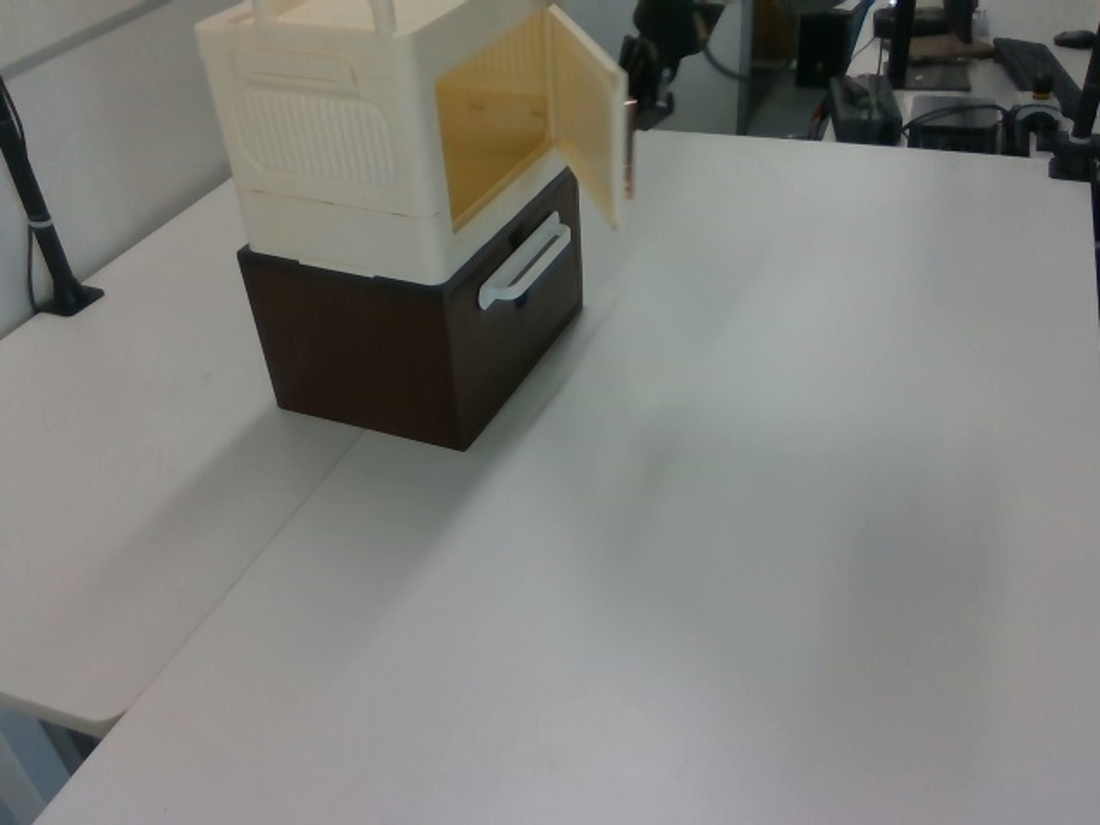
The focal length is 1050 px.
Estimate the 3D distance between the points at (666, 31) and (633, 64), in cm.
6.9
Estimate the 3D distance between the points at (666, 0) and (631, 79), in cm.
10.2
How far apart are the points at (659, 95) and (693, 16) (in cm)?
7.5
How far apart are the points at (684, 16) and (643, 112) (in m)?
0.094
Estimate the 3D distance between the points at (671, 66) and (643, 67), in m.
0.030
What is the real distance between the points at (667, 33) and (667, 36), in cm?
0.3
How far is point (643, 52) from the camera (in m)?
1.012
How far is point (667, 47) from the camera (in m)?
0.963
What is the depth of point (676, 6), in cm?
93.8
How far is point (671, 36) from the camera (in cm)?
95.6
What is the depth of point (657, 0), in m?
0.946
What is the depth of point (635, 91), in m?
1.014
